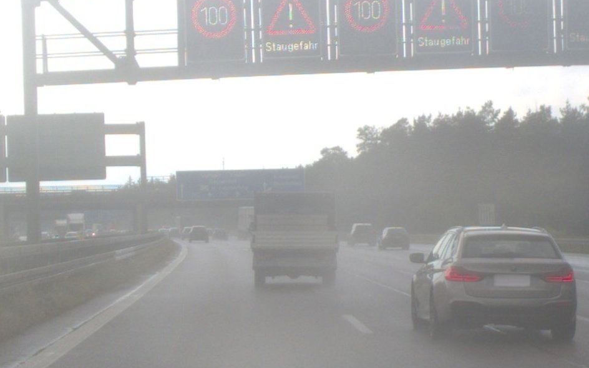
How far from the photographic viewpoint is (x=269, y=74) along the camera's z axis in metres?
53.4

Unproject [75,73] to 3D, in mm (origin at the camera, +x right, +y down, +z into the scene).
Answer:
(-5501, -2747, 53800)

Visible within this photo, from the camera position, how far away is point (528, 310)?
25.5 metres

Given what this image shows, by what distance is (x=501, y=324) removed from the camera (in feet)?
83.7

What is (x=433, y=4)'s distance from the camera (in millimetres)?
53318

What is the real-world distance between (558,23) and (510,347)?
29044 mm

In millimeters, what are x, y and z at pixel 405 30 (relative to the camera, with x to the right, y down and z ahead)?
(2780, -3798, 53424)

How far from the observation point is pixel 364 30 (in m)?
53.5

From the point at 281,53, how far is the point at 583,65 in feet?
24.8

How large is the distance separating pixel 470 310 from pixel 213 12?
28.7 m

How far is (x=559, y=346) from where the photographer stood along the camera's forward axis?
25433mm

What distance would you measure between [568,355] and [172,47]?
98.5ft

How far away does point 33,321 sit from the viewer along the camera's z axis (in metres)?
30.0

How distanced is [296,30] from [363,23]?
5.56 feet

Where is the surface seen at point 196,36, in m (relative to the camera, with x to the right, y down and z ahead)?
(-2.44, -3.64, 53.36)

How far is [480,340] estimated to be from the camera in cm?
2541

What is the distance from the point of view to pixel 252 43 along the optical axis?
53365mm
